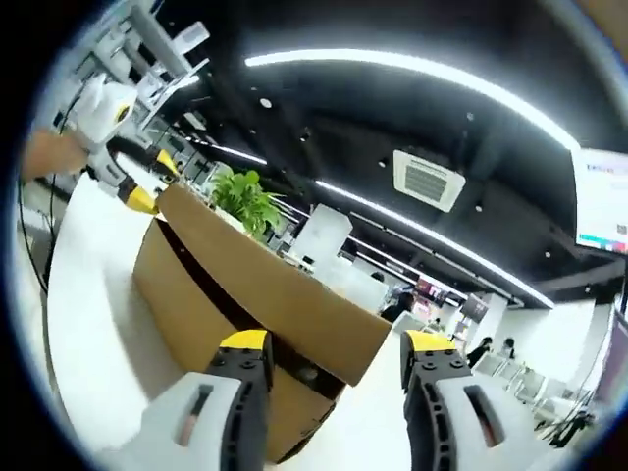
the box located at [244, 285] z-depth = 0.12 m
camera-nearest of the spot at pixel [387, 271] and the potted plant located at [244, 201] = The potted plant located at [244, 201]
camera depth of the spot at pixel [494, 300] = 4.20 m
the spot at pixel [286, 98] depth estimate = 2.55 m
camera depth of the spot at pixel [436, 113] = 1.68 m
